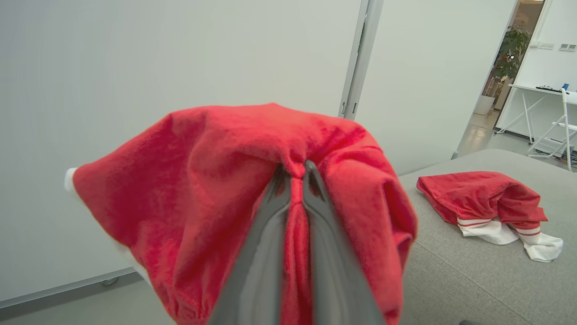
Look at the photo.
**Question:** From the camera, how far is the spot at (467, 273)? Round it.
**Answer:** 37 cm

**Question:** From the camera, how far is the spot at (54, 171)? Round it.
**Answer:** 41 cm

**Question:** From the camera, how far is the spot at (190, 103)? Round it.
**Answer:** 49 cm

